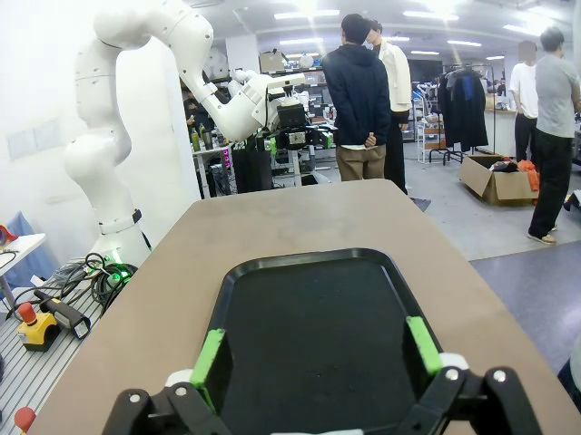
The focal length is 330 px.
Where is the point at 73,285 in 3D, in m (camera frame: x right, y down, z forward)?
(-0.563, 0.151, 0.749)

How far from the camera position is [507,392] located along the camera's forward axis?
7.2 cm

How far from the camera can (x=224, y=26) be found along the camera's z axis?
4561mm

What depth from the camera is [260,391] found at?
0.979 feet

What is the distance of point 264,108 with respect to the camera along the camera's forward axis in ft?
2.209

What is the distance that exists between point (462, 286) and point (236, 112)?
0.580 metres

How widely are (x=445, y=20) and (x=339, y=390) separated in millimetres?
6056

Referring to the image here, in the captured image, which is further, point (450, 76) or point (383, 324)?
point (450, 76)

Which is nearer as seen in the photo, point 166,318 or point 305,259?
point 166,318

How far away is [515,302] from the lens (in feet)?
5.076

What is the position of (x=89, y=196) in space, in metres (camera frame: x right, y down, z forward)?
(-0.489, -0.080, 0.729)

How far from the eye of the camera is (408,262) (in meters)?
0.471

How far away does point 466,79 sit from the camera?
11.231 ft

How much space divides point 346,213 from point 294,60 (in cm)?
503.7

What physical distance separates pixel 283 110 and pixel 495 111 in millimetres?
4663

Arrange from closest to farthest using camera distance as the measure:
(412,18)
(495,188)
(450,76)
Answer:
(495,188) → (450,76) → (412,18)

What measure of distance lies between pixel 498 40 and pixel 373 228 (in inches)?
247.02

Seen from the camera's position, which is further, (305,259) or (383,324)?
(305,259)

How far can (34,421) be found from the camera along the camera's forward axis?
25.5 cm

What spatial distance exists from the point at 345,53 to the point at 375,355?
179.1 cm

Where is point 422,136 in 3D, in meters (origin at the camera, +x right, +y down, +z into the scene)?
(2.096, -1.398, 4.617)

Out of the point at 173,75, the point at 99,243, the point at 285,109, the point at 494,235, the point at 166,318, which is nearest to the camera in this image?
the point at 166,318

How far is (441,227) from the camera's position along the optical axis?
2574mm
